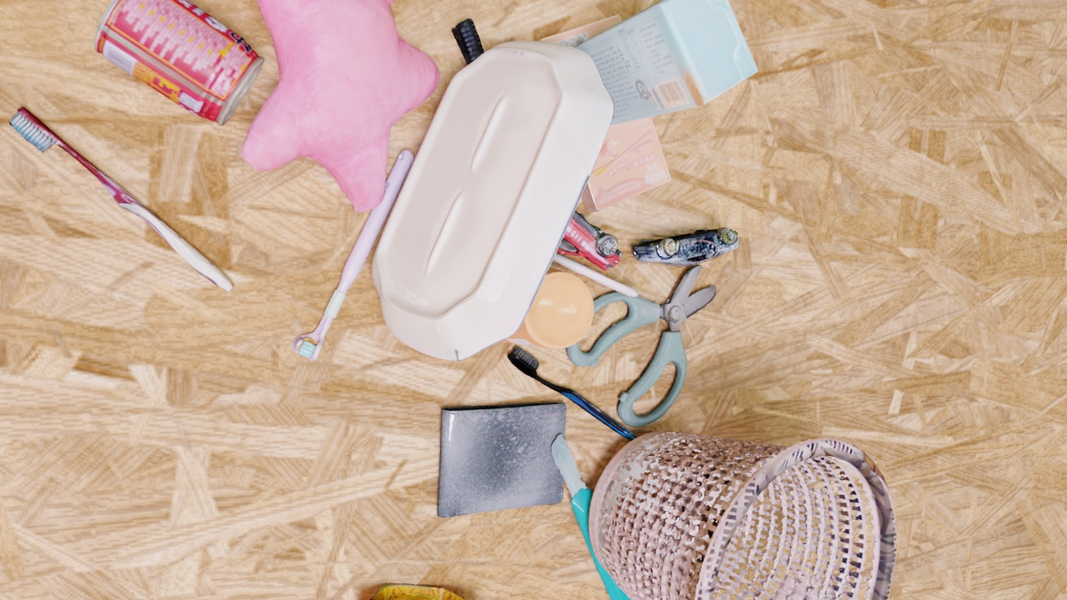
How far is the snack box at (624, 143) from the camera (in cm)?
68.9
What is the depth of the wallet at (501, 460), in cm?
68.6
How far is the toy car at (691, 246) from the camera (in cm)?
71.9
